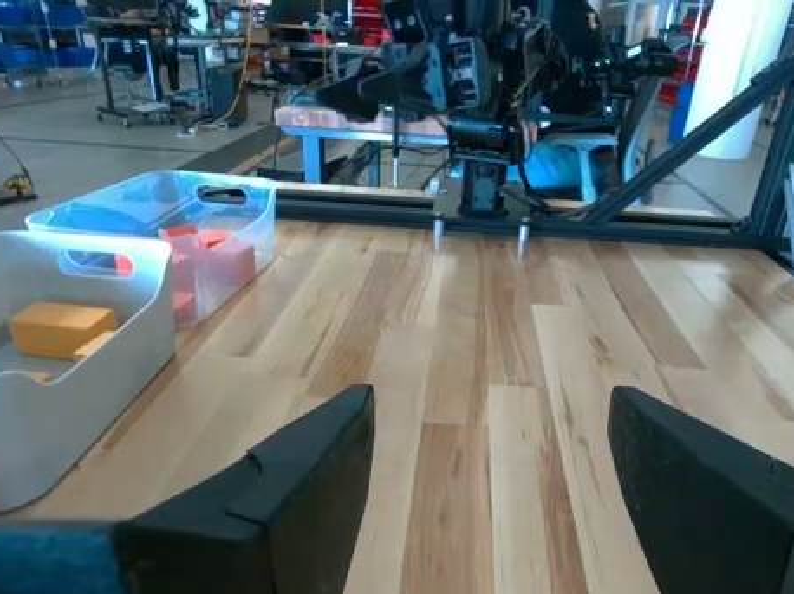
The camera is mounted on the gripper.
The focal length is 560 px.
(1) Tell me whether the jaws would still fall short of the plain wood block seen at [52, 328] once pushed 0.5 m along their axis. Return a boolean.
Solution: false
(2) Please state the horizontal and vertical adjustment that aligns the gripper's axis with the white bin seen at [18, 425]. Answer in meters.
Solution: Aligning the claw with the white bin seen at [18, 425] in the gripper's frame takes 0.219 m left and 0.085 m down.
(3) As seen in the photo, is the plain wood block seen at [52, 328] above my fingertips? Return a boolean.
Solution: True.
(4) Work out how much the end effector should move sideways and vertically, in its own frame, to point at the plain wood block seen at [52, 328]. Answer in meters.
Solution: The alignment correction needed for the plain wood block seen at [52, 328] in the gripper's own frame is 0.292 m left and 0.086 m down.
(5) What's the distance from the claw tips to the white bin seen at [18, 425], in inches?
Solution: My estimate: 10.7 in.
